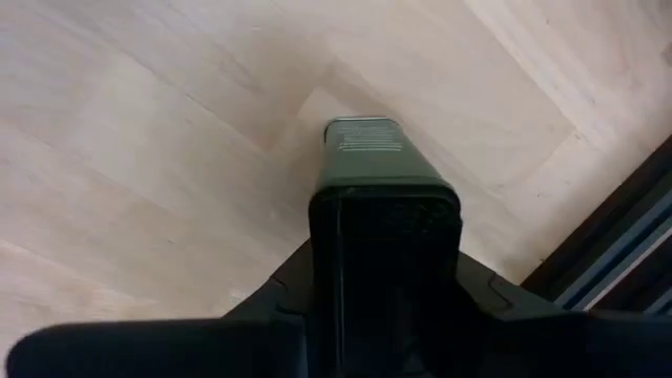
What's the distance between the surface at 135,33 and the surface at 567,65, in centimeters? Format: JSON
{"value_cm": 17.5}

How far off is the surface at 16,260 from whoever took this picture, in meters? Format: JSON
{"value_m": 0.142}

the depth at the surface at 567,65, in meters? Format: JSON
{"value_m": 0.149}

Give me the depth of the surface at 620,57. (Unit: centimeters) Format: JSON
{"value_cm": 15.1}

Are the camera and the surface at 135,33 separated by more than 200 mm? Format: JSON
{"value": false}

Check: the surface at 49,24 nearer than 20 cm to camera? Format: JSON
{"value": true}

